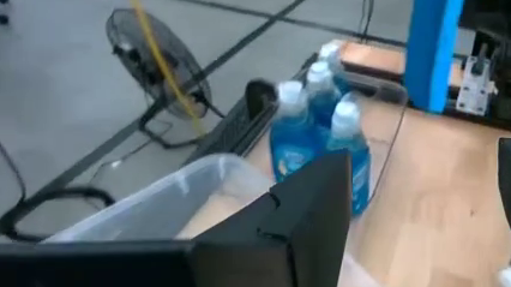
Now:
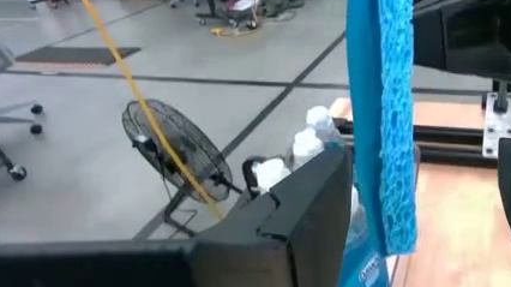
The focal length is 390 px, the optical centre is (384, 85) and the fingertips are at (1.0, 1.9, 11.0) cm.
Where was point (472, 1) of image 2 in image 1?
out of view
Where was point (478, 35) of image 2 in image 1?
[489, 5]
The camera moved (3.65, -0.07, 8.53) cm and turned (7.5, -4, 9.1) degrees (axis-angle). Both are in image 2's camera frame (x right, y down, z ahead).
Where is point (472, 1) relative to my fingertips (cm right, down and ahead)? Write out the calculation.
Match in image 1: out of view, so can't triangulate
Depth by eye ~ 18.1 cm
Right of the camera = (x - centre x) * depth / focal length = (472 - 384) * 18.1 / 390 = 4.1 cm
Down from the camera = (y - centre y) * depth / focal length = (1 - 85) * 18.1 / 390 = -3.9 cm
From the fingertips = (right, down, depth) - fingertips = (4.1, -3.9, 18.1) - (1.0, 1.9, 11.0) = (3.1, -5.8, 7.1) cm
Is that point where the fingertips would close? no
